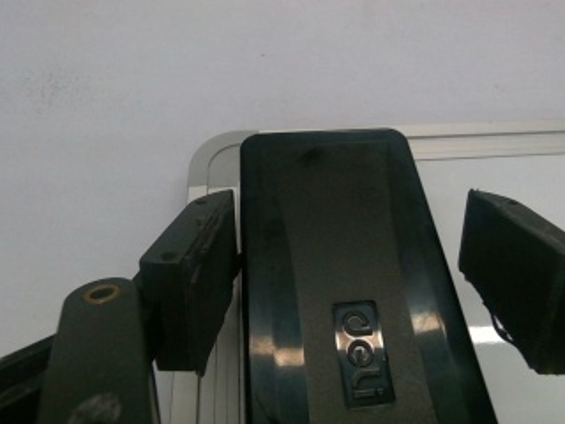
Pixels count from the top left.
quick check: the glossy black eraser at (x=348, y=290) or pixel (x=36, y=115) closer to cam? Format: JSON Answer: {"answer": "glossy black eraser at (x=348, y=290)"}
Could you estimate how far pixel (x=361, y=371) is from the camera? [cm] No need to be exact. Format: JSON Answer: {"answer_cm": 7}
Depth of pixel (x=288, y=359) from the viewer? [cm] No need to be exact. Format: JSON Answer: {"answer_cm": 7}
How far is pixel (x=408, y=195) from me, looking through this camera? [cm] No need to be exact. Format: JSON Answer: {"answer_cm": 9}
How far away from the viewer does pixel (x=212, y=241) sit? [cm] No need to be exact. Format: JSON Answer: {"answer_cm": 8}
